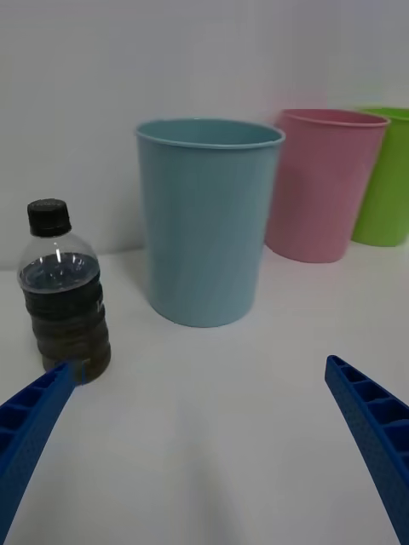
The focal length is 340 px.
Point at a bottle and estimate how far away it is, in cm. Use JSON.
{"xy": [64, 294], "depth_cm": 27.8}
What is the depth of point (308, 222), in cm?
51.9
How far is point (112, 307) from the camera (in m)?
0.447
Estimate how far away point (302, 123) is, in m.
0.458
